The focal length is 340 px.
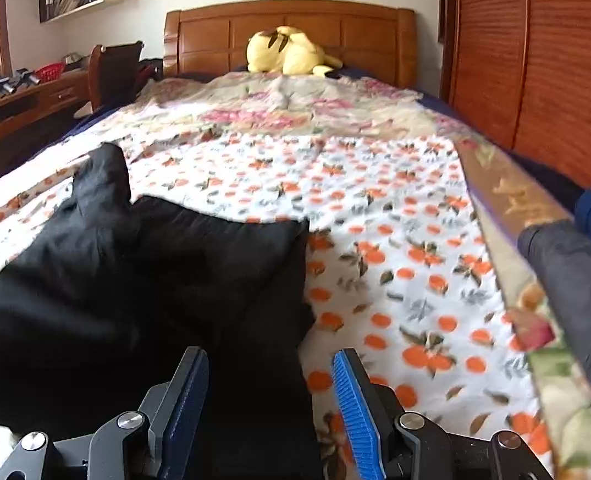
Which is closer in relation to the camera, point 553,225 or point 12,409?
point 12,409

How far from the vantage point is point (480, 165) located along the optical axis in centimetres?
58.1

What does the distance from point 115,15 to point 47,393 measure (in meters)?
2.395

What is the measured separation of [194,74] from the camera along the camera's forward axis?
1691 millimetres

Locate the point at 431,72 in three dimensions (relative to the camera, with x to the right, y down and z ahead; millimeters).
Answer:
(827, -1016, 1745)

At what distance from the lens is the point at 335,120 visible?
3.171 feet

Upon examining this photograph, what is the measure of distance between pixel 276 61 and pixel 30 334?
1.680 m

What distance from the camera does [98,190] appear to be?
0.237 meters

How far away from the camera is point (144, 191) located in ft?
1.805

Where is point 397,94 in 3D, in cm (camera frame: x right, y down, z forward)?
(47.9, -67.9, 142.4)

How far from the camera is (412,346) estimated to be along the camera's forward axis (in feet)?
0.872

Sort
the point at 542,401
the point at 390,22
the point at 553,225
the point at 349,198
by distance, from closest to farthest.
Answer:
the point at 542,401, the point at 553,225, the point at 349,198, the point at 390,22

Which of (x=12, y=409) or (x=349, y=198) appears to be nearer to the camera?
(x=12, y=409)

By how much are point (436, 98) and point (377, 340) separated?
1469mm

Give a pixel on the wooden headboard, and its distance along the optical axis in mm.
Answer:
[219, 33], 1649 mm

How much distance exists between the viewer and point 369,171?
604 millimetres

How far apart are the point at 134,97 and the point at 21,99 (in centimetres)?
59.8

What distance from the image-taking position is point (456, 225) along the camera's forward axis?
444 millimetres

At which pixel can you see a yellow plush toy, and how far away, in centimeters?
(290, 53), 149.1 centimeters
